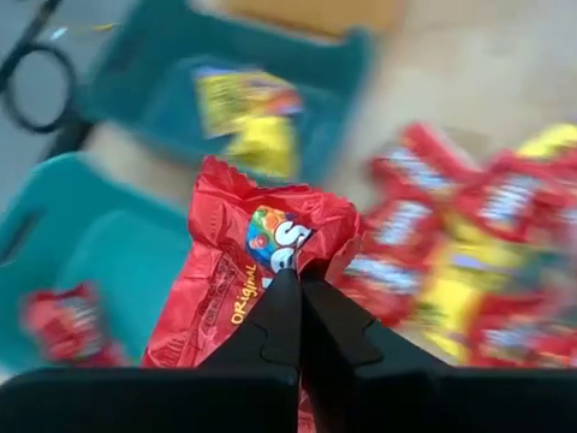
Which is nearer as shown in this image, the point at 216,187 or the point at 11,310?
the point at 216,187

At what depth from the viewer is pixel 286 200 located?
11.6 centimetres

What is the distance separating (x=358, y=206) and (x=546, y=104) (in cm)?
19.6

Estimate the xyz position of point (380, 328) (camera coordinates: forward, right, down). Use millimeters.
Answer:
(72, 17, 21)

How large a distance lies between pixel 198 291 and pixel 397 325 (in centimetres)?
22.0

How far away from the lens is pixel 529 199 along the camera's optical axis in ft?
1.004

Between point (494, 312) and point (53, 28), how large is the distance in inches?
70.58

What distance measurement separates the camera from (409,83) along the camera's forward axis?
0.372 metres

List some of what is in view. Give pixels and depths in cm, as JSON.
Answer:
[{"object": "red candy packet", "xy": [241, 265], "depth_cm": 11.6}]

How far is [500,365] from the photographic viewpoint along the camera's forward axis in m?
0.280

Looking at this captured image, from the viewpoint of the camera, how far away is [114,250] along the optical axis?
32.6 cm

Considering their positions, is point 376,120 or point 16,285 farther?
point 376,120

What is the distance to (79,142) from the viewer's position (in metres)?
0.356

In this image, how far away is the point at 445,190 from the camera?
0.322m

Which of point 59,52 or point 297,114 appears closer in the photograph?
point 297,114

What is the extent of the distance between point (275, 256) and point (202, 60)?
0.329m

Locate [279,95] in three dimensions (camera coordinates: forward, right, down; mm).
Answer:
(346, -8, -107)

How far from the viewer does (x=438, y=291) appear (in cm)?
29.7
